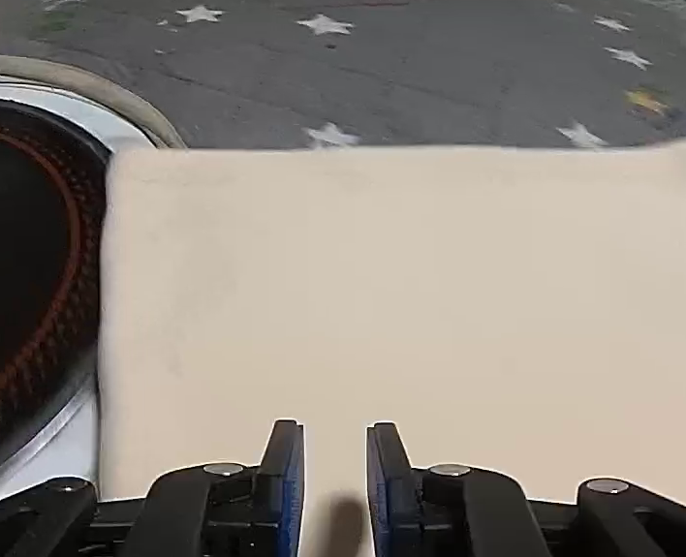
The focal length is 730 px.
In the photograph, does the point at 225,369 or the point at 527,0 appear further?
the point at 527,0

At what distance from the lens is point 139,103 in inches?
12.33

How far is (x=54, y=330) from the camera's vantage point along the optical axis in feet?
0.715

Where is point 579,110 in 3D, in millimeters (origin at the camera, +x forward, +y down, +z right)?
(355, -87, 124)

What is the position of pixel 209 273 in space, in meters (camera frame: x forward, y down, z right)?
(0.229, -0.001, -0.043)

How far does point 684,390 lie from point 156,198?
7.62 inches

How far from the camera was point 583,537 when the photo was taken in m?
0.091

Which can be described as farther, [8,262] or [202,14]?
[202,14]

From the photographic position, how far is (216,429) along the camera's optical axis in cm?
18.8

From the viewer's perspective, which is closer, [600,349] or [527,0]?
[600,349]

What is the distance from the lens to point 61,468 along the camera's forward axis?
183mm

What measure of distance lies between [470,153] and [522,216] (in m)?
0.043

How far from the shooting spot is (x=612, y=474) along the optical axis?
0.624 ft

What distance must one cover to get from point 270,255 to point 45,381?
0.084 m

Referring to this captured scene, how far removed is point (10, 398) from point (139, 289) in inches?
2.10

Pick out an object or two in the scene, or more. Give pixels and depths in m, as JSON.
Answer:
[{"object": "cream shirt", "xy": [409, 300], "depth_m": 0.231}]

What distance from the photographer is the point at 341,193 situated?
0.267 metres

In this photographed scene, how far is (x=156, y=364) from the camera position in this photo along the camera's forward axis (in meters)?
0.201
